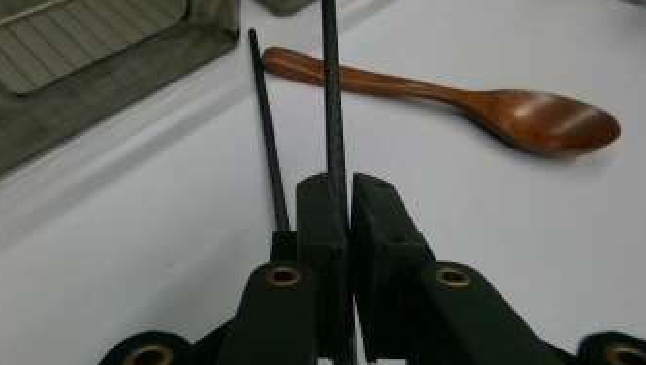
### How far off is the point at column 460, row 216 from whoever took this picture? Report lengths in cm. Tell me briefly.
About 19.8 cm from the camera.

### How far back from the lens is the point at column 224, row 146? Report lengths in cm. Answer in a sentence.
It's 19.9 cm away.

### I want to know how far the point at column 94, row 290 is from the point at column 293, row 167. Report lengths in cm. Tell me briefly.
Around 9.7 cm.

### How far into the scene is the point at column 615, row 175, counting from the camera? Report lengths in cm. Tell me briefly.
Roughly 22.6 cm from the viewpoint.

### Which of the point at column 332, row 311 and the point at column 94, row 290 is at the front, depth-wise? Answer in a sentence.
The closer one is the point at column 332, row 311.

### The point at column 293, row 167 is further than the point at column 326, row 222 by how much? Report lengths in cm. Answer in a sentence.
It's 11.4 cm farther away.

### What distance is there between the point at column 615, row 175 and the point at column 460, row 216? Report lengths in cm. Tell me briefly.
~9.5 cm

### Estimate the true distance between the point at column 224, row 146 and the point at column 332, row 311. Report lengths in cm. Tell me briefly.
Best guess: 13.6 cm.

